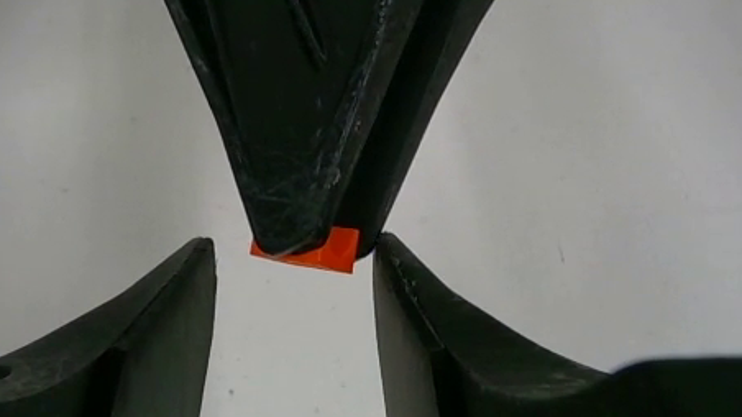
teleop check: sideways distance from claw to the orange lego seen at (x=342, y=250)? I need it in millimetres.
10 right

